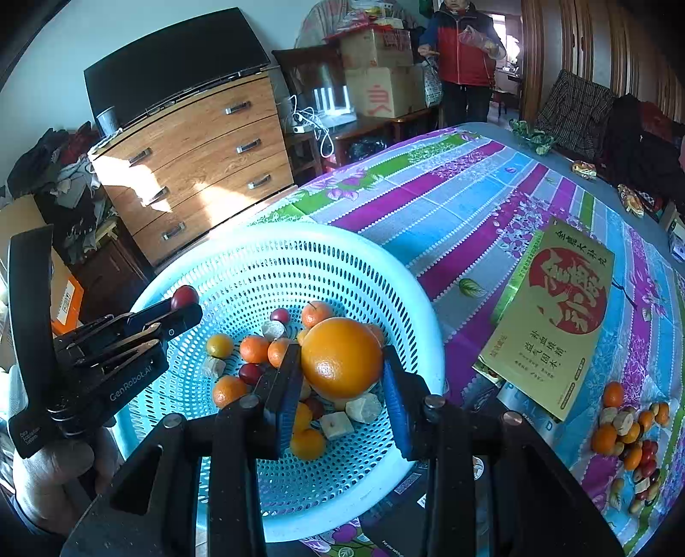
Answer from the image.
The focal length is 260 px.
**Question:** I want to know how far the orange at pixel (341, 358) is from the camera.
Options: 14.5 centimetres | 10.0 centimetres | 7.0 centimetres | 4.8 centimetres
**Answer:** 10.0 centimetres

**Question:** depth of the surface at (500, 421)
Options: 6.5 centimetres | 14.0 centimetres | 30.2 centimetres | 65.2 centimetres
**Answer:** 6.5 centimetres

**Question:** Which is nearest the camera out of the surface at (466, 424) and the surface at (293, 499)?
Options: the surface at (466, 424) | the surface at (293, 499)
**Answer:** the surface at (466, 424)

**Question:** What's the depth of the surface at (463, 239) in this frame?
Options: 362.0 centimetres | 179.3 centimetres | 44.0 centimetres | 88.8 centimetres
**Answer:** 44.0 centimetres

**Question:** Out of the surface at (533, 276) and the surface at (436, 121), which is closer in?
Options: the surface at (533, 276) | the surface at (436, 121)
**Answer:** the surface at (533, 276)

**Question:** Camera-to-surface at (291, 85) range?
Options: 237.1 centimetres | 113.8 centimetres
**Answer:** 113.8 centimetres

**Question:** Measure the straight-line distance from the orange at pixel (341, 358) to the surface at (293, 499).
Options: 33.9 centimetres | 21.0 centimetres
**Answer:** 21.0 centimetres

